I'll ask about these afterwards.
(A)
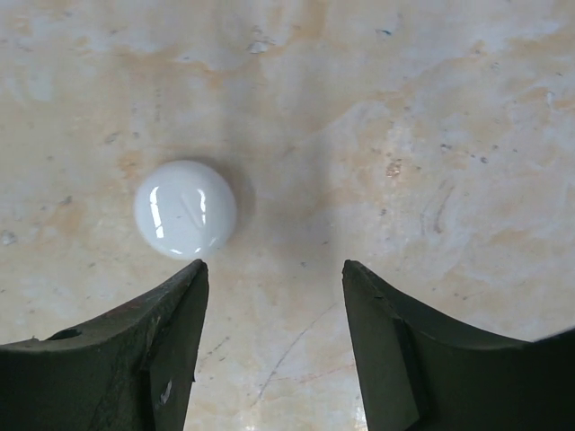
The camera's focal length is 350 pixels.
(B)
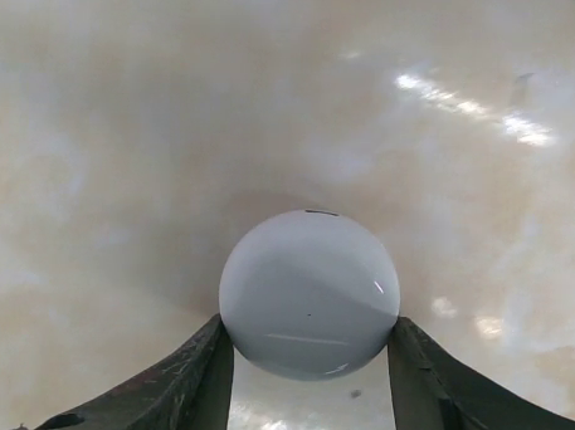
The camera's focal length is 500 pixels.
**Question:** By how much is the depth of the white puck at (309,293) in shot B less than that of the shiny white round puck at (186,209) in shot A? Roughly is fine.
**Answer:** 48mm

